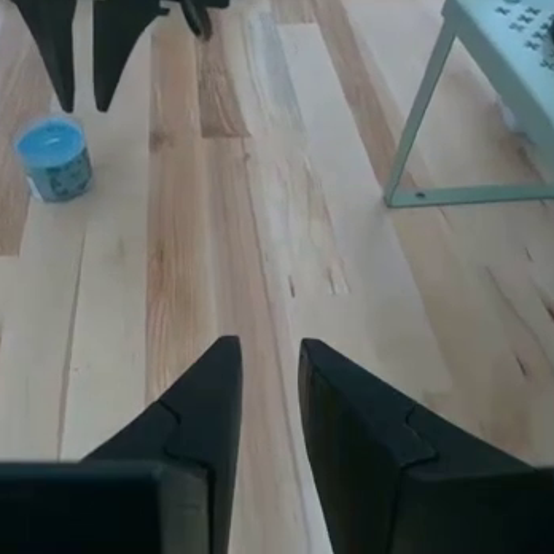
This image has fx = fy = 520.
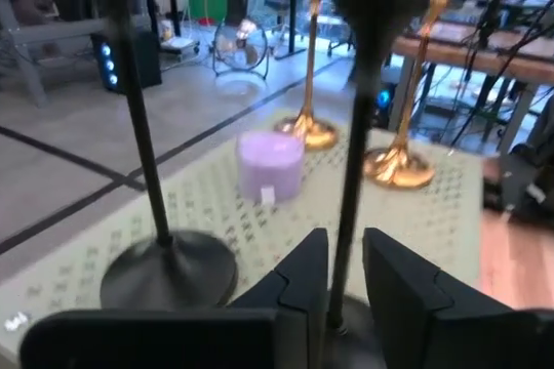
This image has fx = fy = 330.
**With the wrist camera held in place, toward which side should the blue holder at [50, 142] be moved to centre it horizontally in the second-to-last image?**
right

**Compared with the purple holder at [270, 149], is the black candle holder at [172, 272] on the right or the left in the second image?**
left

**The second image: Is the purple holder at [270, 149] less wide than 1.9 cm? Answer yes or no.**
no

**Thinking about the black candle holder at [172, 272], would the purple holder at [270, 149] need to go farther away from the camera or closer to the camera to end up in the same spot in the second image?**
closer

